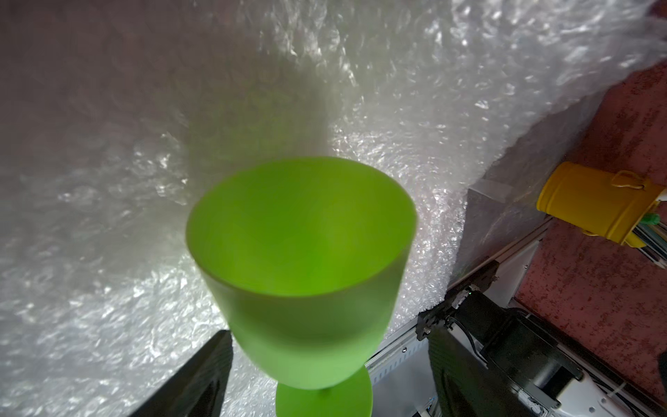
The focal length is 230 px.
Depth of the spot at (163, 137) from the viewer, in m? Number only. 0.095
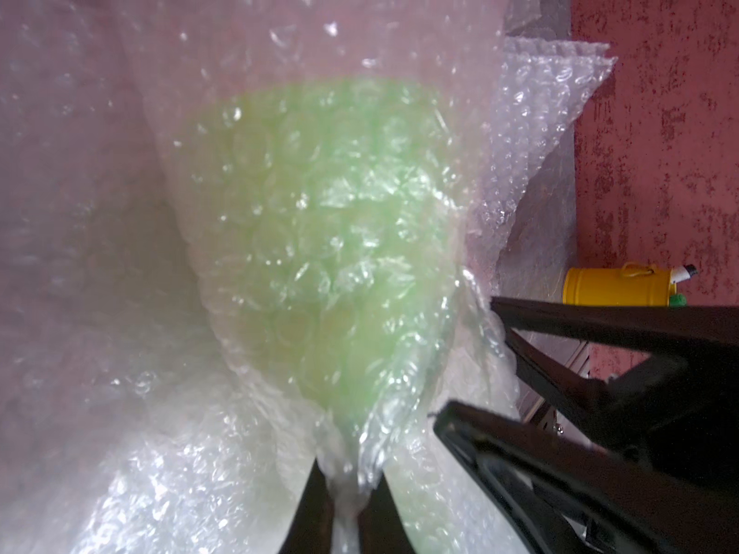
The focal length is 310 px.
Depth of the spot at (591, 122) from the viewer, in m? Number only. 0.539
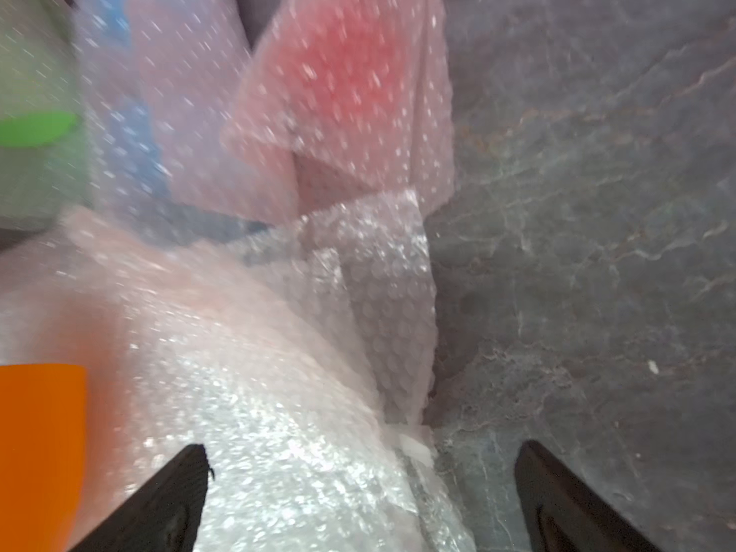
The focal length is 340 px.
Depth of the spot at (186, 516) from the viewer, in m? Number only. 0.083
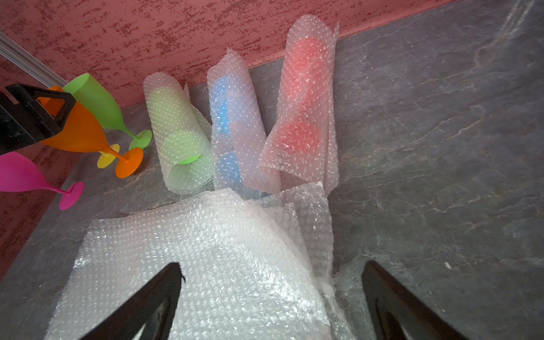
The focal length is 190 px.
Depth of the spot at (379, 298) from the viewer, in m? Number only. 0.080
